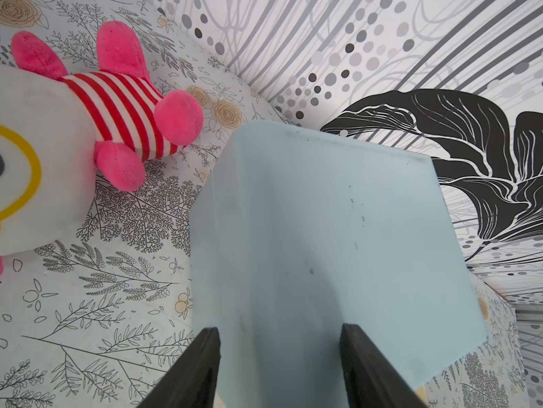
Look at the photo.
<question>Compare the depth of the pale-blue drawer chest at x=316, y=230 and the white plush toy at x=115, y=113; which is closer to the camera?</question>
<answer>pale-blue drawer chest</answer>
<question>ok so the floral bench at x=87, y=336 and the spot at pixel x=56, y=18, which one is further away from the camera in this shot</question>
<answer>spot at pixel x=56, y=18</answer>
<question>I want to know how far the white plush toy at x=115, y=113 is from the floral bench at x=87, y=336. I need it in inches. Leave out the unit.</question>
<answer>6.5</answer>
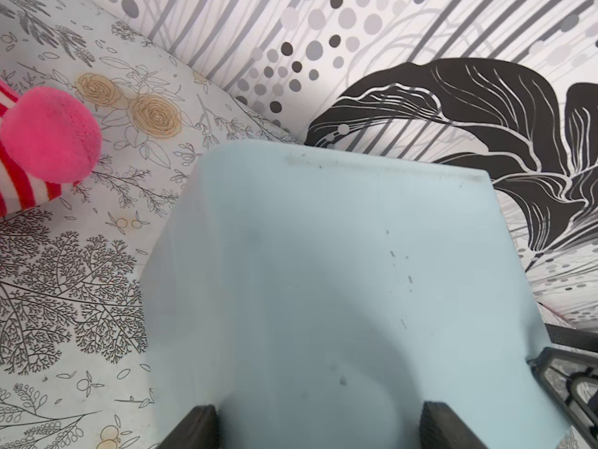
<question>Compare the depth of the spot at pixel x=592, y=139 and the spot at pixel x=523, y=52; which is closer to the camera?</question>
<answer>spot at pixel x=523, y=52</answer>
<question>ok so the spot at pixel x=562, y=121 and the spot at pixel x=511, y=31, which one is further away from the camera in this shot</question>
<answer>spot at pixel x=562, y=121</answer>
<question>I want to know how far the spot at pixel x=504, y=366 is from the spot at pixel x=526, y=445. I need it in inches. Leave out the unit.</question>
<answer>1.1</answer>
